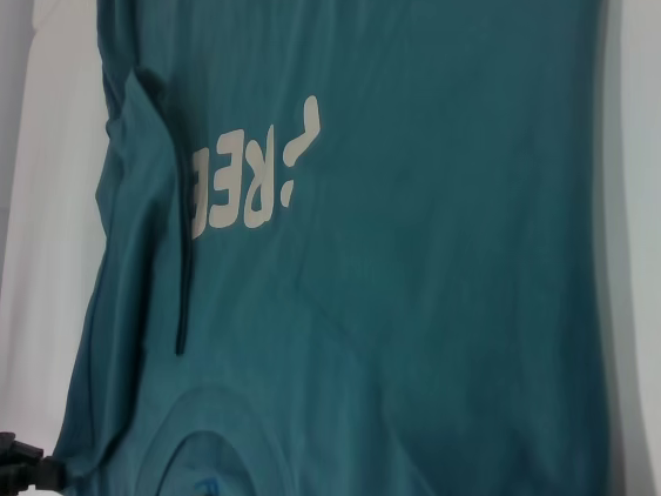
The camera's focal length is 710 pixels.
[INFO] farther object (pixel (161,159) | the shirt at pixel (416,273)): pixel (161,159)
